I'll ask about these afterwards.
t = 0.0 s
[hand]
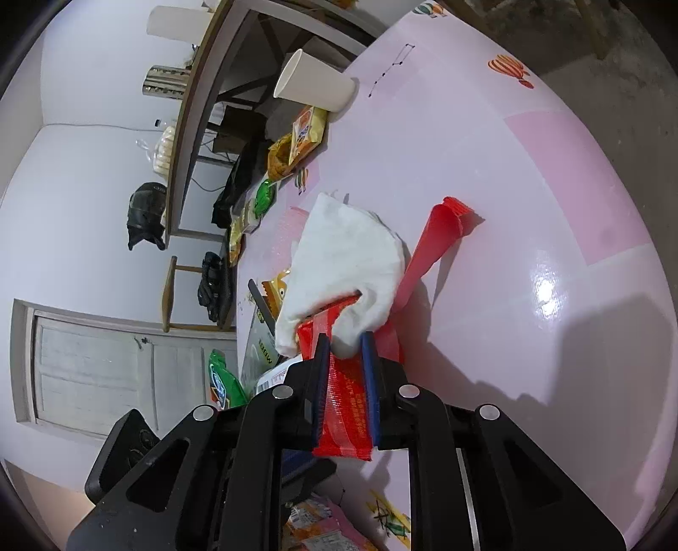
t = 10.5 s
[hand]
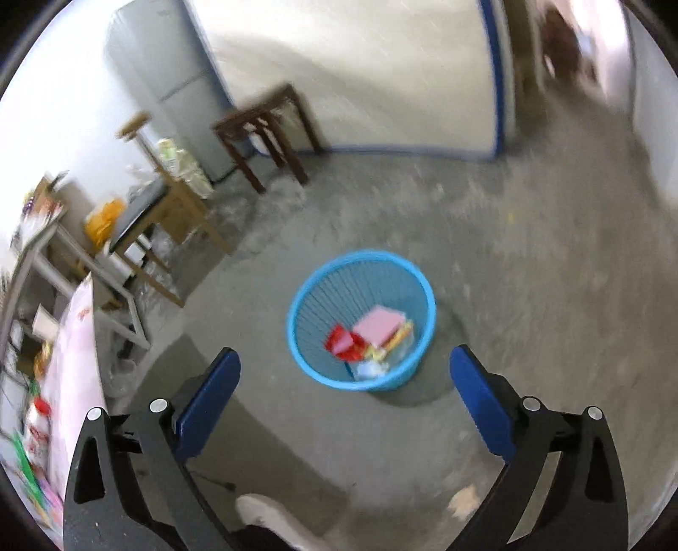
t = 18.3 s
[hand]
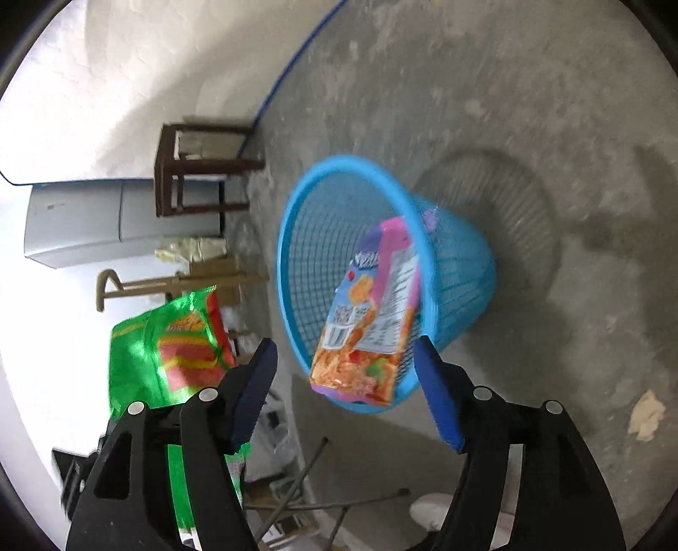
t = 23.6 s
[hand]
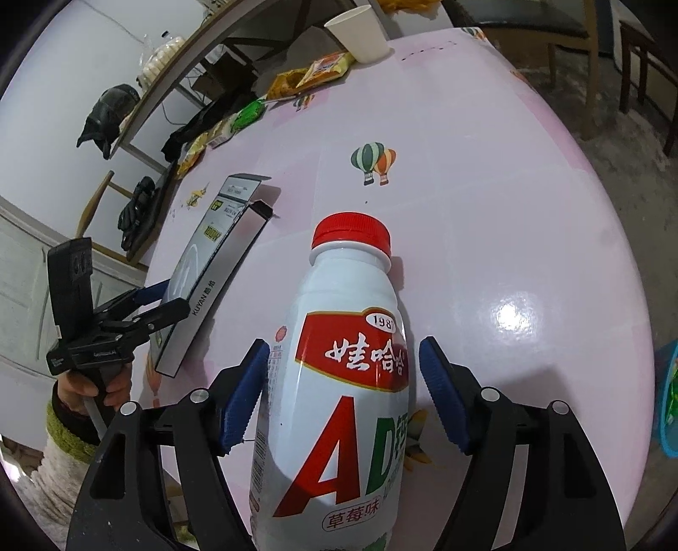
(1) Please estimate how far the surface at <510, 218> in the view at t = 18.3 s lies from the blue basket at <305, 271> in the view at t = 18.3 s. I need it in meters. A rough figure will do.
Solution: 0.31 m or so.
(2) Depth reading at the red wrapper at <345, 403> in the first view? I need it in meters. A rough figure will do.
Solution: I'd say 0.12 m.
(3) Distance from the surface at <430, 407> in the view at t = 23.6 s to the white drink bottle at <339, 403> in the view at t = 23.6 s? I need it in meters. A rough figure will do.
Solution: Close to 0.06 m.
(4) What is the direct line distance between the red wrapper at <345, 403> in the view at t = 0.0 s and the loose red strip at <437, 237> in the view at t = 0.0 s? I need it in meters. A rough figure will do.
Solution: The distance is about 0.09 m.
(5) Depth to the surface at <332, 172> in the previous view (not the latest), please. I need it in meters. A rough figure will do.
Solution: That's 0.29 m.
